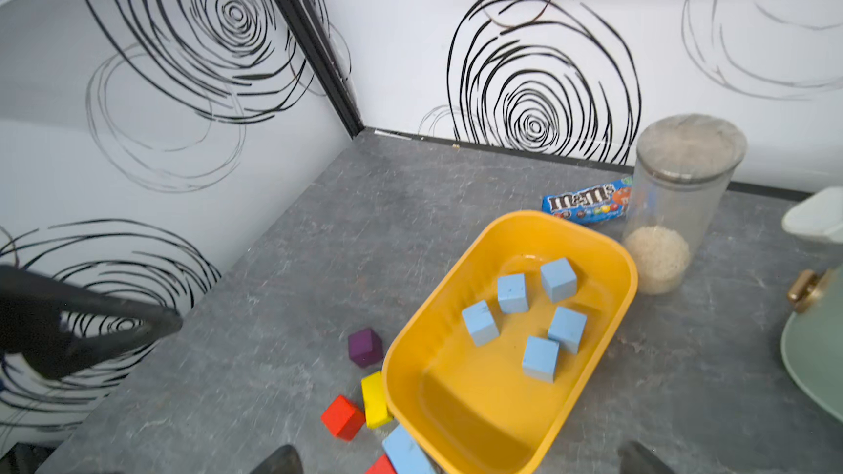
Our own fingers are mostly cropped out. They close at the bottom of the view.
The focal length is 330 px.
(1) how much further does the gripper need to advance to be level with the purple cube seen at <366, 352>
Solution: ~22.9 centimetres
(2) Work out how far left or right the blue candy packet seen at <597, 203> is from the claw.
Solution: 17.4 centimetres right
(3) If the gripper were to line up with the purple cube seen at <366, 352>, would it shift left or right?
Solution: left
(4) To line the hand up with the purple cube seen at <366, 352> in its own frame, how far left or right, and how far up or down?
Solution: 10.6 centimetres left; 15.2 centimetres down
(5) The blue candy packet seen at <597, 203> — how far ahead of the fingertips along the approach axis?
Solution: ~35.0 centimetres
